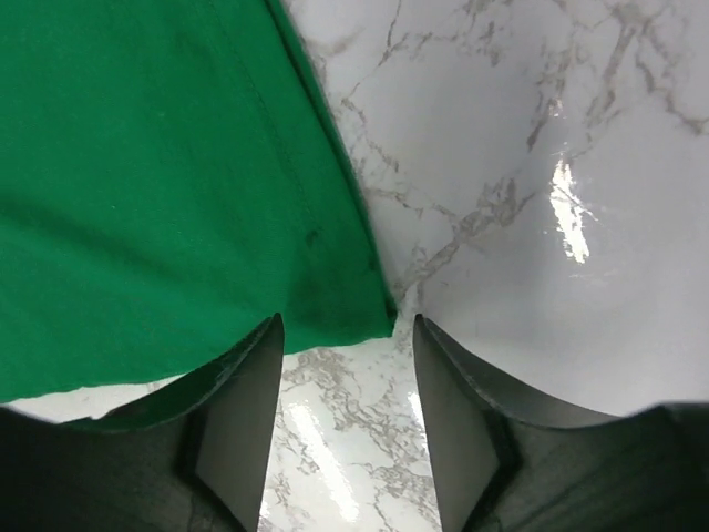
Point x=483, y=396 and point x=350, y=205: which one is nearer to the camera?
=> Point x=483, y=396
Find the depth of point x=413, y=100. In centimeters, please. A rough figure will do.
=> 12 cm
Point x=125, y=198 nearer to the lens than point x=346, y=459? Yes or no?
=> Yes
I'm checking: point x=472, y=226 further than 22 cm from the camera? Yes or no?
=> No
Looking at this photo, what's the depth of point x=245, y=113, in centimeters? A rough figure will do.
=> 13 cm
